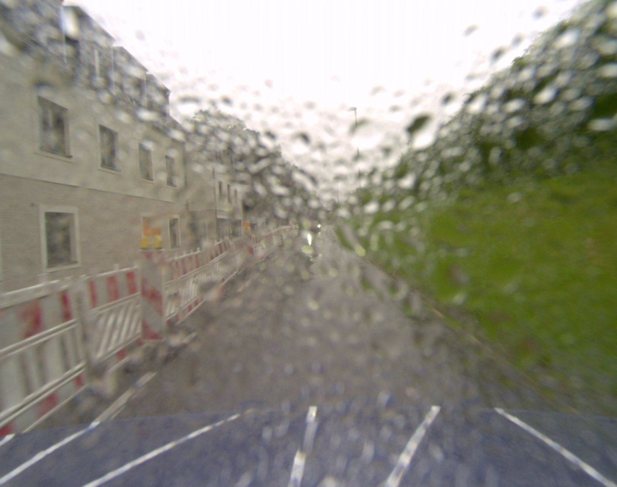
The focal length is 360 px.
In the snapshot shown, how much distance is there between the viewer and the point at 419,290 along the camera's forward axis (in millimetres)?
7341

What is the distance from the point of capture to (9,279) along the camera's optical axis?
25.8 feet

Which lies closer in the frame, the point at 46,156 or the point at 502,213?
the point at 502,213

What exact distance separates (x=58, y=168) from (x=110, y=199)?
233 centimetres

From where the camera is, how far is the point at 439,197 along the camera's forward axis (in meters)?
17.1

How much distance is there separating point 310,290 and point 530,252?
456cm

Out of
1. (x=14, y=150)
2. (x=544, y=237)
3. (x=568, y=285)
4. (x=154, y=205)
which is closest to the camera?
(x=568, y=285)

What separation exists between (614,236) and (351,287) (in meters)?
5.27

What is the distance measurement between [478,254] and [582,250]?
2414mm

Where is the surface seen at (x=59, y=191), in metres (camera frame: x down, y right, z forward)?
(-1.37, -6.42, 9.44)

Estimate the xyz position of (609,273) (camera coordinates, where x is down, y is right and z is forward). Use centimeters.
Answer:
(35, 359, 428)

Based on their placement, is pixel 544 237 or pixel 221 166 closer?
pixel 544 237

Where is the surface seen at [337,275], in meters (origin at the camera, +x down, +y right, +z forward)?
(0.94, 0.89, 10.83)

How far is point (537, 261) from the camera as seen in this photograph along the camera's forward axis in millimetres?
5723

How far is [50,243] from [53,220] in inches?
23.7

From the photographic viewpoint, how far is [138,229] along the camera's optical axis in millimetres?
13463

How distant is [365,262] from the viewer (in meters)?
14.8

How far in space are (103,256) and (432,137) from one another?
16.2 m

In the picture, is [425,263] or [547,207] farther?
[425,263]

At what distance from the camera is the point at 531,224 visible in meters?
6.91

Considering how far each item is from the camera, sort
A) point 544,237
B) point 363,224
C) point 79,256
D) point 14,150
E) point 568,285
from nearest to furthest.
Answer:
point 568,285, point 544,237, point 14,150, point 79,256, point 363,224

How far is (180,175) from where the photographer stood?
17.9 metres

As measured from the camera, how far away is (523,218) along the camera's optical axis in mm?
7360
